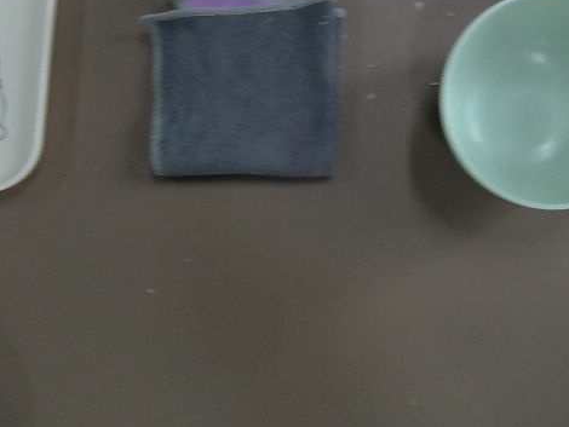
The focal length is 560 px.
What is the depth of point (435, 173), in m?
0.389
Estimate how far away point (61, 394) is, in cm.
37.0
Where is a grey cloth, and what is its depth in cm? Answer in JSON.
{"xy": [246, 69], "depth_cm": 38.3}
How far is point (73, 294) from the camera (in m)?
0.376
